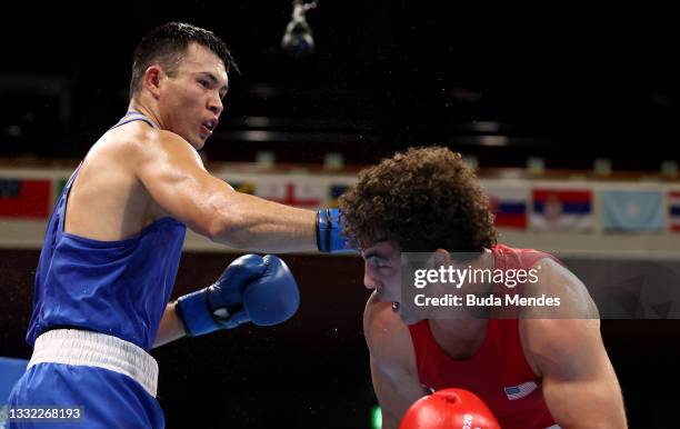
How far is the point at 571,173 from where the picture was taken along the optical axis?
607cm

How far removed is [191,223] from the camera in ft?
5.96

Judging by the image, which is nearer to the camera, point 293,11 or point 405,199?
point 405,199

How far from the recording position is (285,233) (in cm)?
185

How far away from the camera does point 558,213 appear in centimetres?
589

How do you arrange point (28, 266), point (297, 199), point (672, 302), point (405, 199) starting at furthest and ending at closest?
point (297, 199) → point (28, 266) → point (672, 302) → point (405, 199)

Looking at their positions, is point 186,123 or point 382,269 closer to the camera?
point 382,269

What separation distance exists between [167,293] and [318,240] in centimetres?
48

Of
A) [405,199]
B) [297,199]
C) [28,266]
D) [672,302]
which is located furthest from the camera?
[297,199]

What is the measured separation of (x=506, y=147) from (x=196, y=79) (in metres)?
5.23

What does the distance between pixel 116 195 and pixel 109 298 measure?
250 millimetres

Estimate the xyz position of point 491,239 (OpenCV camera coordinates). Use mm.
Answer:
(365, 60, 1909)

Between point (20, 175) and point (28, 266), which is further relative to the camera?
point (20, 175)

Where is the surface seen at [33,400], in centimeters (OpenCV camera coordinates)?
(-70, 43, 182)

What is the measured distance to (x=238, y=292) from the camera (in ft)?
7.92

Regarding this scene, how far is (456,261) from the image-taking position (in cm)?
184

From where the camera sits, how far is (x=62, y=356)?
6.04 feet

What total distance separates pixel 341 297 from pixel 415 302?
2.92 metres

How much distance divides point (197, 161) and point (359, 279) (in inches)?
126

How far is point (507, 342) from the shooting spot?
1866 mm

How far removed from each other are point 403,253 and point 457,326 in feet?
0.84

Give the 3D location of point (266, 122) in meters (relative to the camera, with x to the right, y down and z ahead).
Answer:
(-0.66, -0.82, 7.13)

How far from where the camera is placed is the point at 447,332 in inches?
76.7
